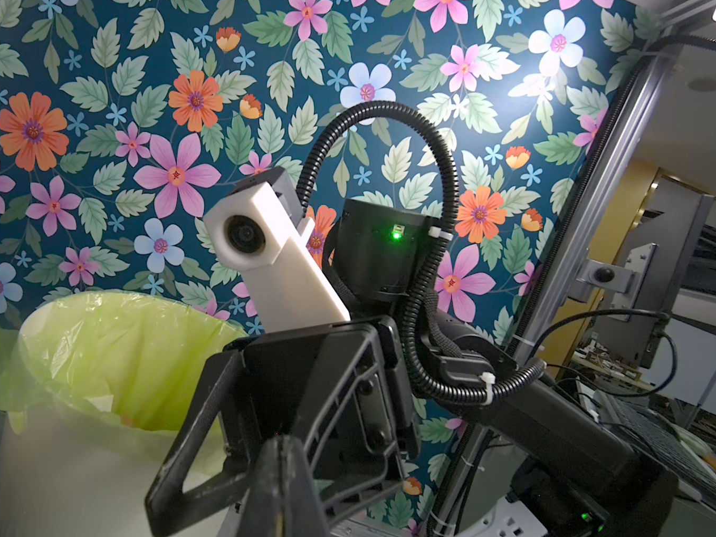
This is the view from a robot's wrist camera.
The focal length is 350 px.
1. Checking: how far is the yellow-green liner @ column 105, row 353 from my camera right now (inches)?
15.5
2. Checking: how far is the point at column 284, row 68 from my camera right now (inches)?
21.9
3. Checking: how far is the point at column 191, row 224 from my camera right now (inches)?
22.1
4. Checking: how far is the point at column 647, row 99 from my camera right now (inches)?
25.5
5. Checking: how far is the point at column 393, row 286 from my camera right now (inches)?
9.4
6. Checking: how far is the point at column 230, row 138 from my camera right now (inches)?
21.8
